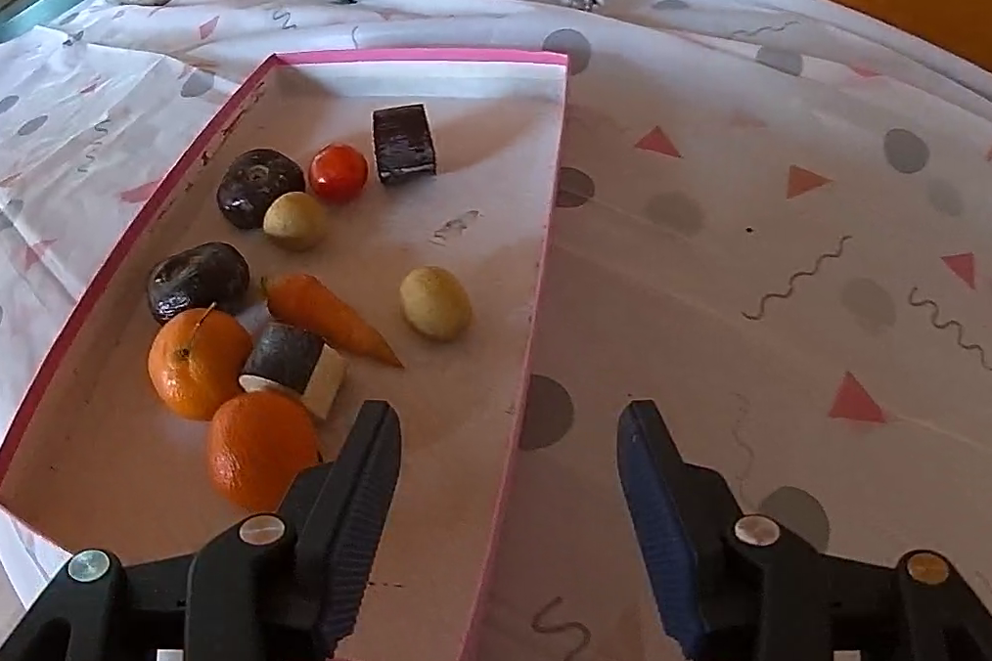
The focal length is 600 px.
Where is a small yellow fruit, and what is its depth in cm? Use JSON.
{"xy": [435, 306], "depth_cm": 21.6}
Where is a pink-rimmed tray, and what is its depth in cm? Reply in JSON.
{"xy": [93, 465], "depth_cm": 18.8}
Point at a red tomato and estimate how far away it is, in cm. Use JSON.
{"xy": [338, 174], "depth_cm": 27.0}
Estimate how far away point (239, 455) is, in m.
0.161
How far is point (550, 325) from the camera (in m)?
0.237
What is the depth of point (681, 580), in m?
0.072
